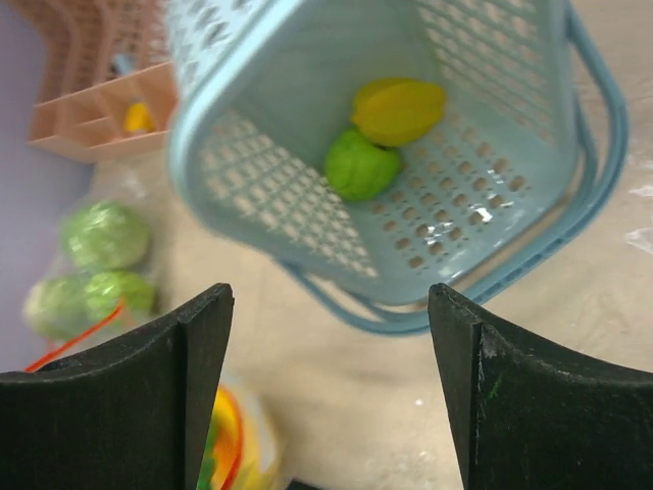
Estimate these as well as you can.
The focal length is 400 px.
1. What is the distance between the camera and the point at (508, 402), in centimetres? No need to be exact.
8
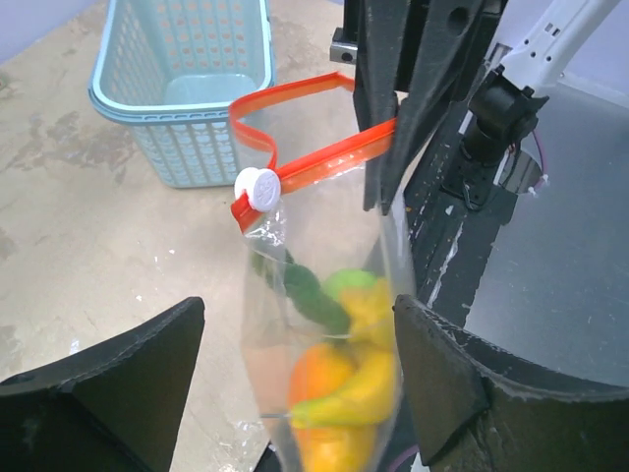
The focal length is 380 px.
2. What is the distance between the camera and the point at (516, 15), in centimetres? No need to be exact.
70
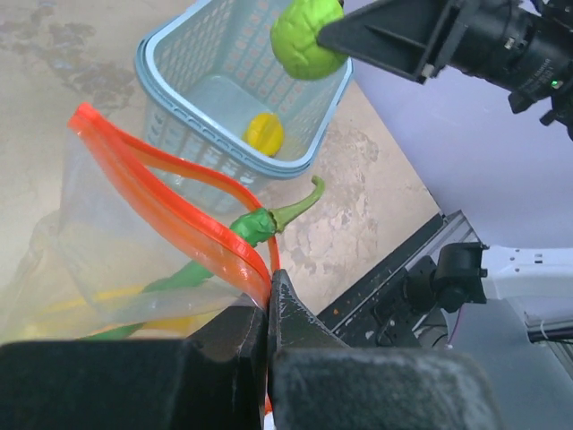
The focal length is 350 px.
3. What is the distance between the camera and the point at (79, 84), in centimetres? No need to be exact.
45
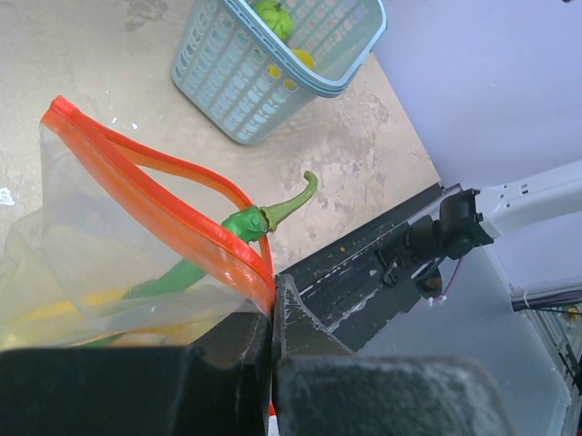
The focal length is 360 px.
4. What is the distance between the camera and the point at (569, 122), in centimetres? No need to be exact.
66
